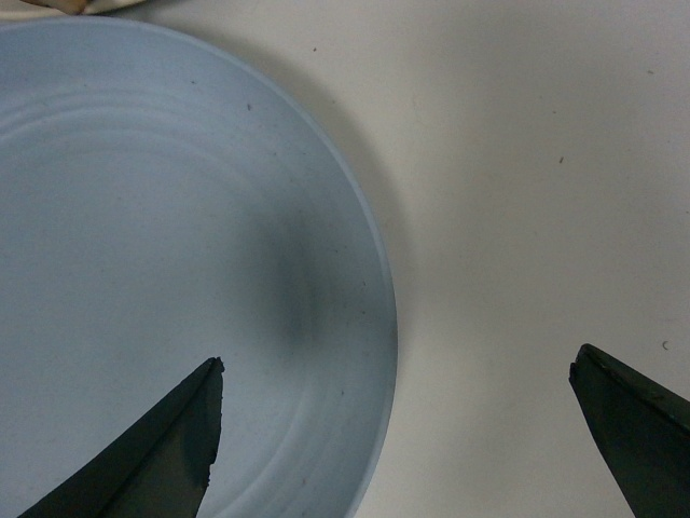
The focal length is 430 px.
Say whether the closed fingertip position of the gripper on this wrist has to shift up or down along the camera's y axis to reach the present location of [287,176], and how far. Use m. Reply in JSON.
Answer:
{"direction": "up", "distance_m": 0.056}

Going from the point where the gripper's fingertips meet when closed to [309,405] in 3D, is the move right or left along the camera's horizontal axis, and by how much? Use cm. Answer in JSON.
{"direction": "left", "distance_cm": 2.1}

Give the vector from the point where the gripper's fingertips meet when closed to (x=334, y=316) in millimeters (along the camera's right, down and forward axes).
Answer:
(-12, -3, 58)

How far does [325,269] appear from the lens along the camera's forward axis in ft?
0.529

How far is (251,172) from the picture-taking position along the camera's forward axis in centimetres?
16.8

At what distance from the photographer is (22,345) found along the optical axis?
0.538 feet

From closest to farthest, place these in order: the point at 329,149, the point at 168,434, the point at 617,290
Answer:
the point at 168,434
the point at 329,149
the point at 617,290

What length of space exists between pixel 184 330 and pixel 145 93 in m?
0.094

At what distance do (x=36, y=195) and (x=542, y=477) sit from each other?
227 mm

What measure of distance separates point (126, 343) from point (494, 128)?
0.170 meters

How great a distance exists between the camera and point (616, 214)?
0.567 feet

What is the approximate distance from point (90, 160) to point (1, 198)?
0.038 meters

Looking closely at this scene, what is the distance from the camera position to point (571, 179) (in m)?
0.175

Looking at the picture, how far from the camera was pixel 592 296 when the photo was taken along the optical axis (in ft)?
0.555

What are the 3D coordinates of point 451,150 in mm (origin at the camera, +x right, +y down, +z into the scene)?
(43, -47, 176)

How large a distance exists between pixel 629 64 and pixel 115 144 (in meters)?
0.216

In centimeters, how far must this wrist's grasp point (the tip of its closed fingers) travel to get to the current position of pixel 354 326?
5.4

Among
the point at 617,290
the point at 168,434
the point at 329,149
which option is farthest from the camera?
the point at 617,290

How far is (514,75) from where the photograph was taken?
18.0 centimetres

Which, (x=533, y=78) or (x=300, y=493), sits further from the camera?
(x=533, y=78)

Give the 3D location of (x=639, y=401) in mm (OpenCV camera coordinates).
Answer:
(53, 25, 77)

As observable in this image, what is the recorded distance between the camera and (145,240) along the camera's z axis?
6.63 inches

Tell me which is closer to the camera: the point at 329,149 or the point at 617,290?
the point at 329,149

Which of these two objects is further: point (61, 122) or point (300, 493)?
point (61, 122)

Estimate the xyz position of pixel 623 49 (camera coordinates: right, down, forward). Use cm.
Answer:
(11.8, -9.1, 18.1)

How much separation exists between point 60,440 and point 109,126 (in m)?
0.123

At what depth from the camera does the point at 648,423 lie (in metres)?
0.076
